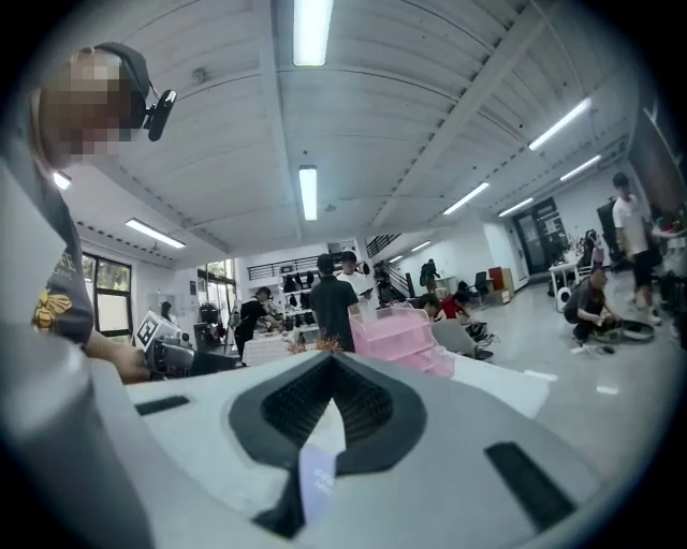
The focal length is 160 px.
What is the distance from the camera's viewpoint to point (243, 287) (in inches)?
176.83

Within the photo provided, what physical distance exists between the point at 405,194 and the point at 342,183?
112.4 centimetres

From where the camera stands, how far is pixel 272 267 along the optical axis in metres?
4.660

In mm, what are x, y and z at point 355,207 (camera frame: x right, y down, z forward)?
(365, -1332, 3090)

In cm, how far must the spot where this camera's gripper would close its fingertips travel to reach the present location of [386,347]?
40.3

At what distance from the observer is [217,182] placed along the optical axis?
1642 mm

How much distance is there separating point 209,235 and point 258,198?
1532mm

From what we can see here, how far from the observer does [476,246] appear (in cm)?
382.3

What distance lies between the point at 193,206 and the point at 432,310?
3422mm

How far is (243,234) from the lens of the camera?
10.332 ft

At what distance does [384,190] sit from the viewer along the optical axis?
2658 millimetres

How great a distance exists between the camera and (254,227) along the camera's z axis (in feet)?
9.876

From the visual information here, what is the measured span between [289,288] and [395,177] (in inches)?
111.55

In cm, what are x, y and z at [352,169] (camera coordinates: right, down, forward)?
(21.2, -146.6, 204.7)

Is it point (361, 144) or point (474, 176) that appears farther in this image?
point (474, 176)

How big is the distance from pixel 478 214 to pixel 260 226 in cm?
561.0

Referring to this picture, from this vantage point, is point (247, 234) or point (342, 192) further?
point (247, 234)

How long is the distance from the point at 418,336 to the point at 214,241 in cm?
386.3

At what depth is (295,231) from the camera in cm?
358.7

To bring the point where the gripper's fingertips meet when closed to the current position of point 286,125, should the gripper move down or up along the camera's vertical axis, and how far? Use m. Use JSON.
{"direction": "up", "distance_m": 1.503}

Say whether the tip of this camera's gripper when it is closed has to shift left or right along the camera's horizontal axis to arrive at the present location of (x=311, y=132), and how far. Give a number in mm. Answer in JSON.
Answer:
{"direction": "left", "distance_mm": 259}

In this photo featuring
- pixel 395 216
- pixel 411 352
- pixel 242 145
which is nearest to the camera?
pixel 411 352

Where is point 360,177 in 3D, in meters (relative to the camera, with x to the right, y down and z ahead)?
(0.342, -1.465, 2.231)

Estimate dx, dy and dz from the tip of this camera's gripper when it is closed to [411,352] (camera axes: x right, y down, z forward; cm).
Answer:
(23.3, 18.6, 33.4)

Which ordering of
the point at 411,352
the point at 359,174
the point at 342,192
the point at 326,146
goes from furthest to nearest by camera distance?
1. the point at 342,192
2. the point at 359,174
3. the point at 326,146
4. the point at 411,352

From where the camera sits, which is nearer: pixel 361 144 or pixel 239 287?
pixel 361 144

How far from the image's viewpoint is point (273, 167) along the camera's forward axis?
1.718 m
